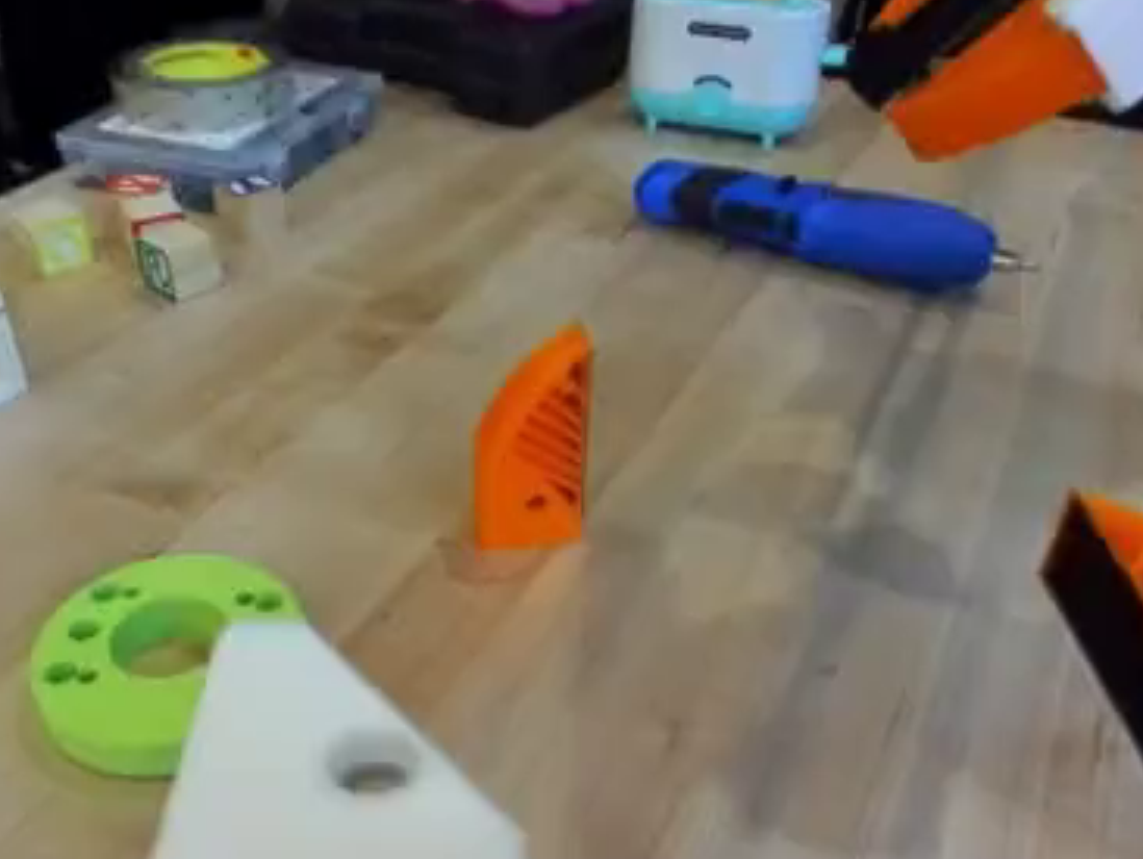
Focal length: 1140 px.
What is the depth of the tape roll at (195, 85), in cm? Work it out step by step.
Real size: about 10.5 cm
Edge pixels: (117, 87), (288, 87)
Apparent size = 288 - 117 = 171 px
Distance from the camera = focal length * real size / apparent size = 1140 * 10.5 / 171 = 70.0 cm
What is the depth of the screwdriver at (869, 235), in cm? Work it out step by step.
Real size: about 23.5 cm
Edge pixels: (634, 189), (1032, 268)
Apparent size = sqrt((1032 - 634)^2 + (268 - 189)^2) = 406 px
Distance from the camera = focal length * real size / apparent size = 1140 * 23.5 / 406 = 66.0 cm
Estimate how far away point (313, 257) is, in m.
0.647
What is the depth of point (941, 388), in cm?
55.0
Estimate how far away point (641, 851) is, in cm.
33.7
